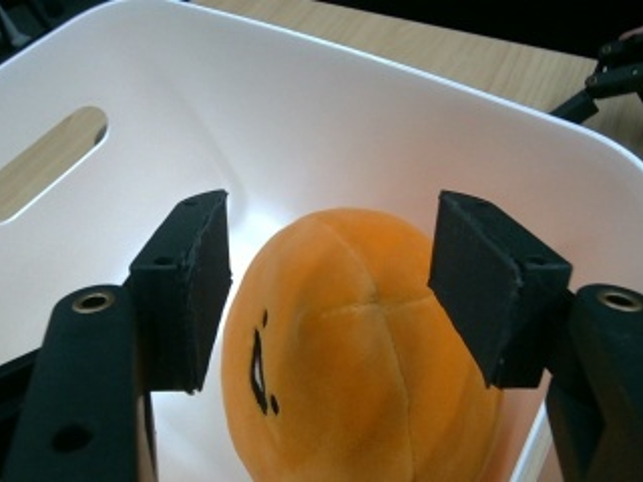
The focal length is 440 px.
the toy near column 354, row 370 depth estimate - 11.6 cm
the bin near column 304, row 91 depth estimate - 20.5 cm
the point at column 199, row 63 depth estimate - 23.1 cm
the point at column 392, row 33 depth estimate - 41.8 cm
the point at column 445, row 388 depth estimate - 11.9 cm
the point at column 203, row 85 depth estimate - 24.5 cm
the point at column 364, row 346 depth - 11.6 cm
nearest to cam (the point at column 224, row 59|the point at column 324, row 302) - The point at column 324, row 302
